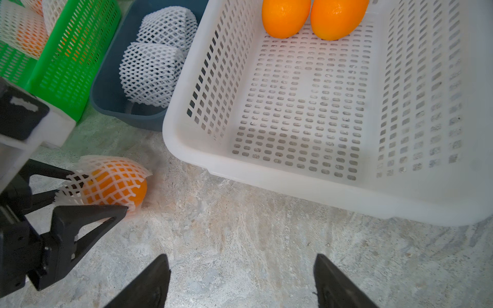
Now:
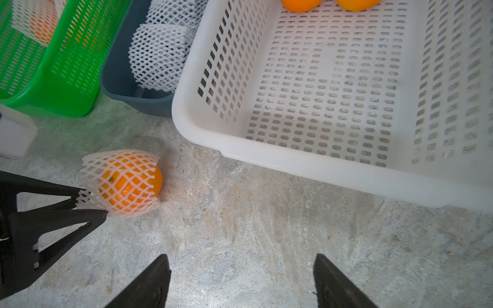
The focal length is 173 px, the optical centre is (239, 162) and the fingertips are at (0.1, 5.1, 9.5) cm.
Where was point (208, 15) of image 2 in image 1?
[198, 41]
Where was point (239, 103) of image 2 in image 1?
[226, 120]
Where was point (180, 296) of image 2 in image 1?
[169, 306]
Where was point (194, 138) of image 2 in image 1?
[183, 157]
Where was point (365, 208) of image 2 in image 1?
[339, 217]
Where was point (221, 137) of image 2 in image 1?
[209, 156]
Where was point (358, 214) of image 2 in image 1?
[333, 222]
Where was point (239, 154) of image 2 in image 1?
[225, 173]
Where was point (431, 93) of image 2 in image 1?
[390, 116]
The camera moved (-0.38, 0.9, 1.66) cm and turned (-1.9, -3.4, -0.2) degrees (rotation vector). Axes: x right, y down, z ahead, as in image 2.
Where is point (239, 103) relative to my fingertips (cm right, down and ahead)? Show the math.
Match in image 1: (226, 120)
Lens distortion: small, but non-square pixels can throw off triangulation
Depth ≈ 24.1 cm
Right of the camera ≈ 0.0 cm
Down from the camera ≈ -7.7 cm
Offset = (right, down, depth) - fingertips = (0.0, -7.7, 24.1) - (0.1, 5.1, 9.5) = (-0.1, -12.8, 14.6) cm
If I closed now, would that point be between the fingertips? no
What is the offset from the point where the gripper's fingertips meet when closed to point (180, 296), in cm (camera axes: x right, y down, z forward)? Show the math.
Match in image 1: (169, 306)
Lens distortion: small
With the camera's turn undone = (169, 306) rotated by (1.9, 3.4, 0.2) degrees = (182, 293)
Disparity in y = 293 - 296 = -3 px, too small to triangulate
Depth ≈ 22.1 cm
Right of the camera ≈ -7.4 cm
Down from the camera ≈ 15.9 cm
Offset = (right, down, depth) - fingertips = (-7.4, 15.9, 22.1) - (0.1, 5.1, 9.5) = (-7.5, 10.8, 12.6) cm
If I closed now, would that point be between the fingertips? no
